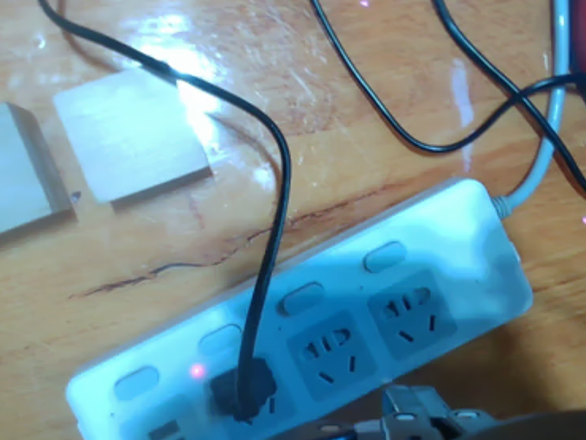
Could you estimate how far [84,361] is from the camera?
34.5 cm

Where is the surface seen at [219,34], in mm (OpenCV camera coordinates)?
(-35, -89, 348)

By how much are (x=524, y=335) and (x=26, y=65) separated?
280 mm

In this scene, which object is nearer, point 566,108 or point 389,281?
point 389,281

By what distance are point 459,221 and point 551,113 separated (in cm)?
8.0

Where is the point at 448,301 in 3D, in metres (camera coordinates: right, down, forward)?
(0.072, 0.037, 0.331)

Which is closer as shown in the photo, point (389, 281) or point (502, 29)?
point (389, 281)

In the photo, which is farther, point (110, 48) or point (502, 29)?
point (502, 29)

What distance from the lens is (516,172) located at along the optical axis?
1.207 ft

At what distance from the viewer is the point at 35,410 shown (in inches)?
13.50

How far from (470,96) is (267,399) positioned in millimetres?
180

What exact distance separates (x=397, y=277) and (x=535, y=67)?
13.3cm

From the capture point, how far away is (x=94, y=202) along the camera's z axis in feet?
1.126

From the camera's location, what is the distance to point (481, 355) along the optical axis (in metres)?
0.369

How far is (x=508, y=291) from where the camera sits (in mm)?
335

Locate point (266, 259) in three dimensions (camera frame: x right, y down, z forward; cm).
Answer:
(-1.2, 1.8, 32.9)

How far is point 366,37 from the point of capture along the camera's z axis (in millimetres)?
356

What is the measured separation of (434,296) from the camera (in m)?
0.330

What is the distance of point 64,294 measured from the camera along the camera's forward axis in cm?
34.3

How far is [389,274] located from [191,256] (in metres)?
0.097

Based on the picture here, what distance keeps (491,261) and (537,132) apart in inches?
3.11
